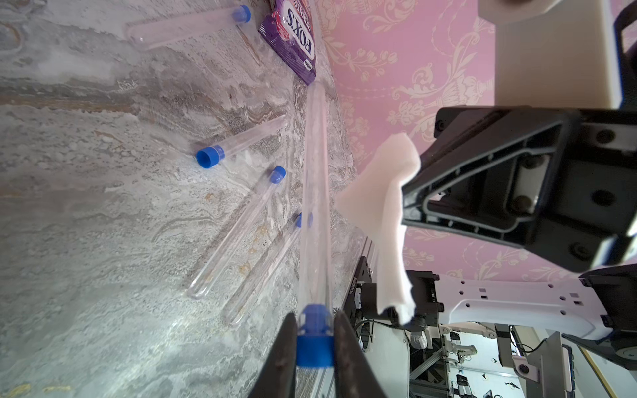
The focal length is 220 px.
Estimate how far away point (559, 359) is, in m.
0.556
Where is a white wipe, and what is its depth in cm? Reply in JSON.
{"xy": [370, 201], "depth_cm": 10.3}
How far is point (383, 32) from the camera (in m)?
0.549
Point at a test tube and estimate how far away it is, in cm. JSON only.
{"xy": [204, 281], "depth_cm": 17.9}
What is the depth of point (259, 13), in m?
0.308
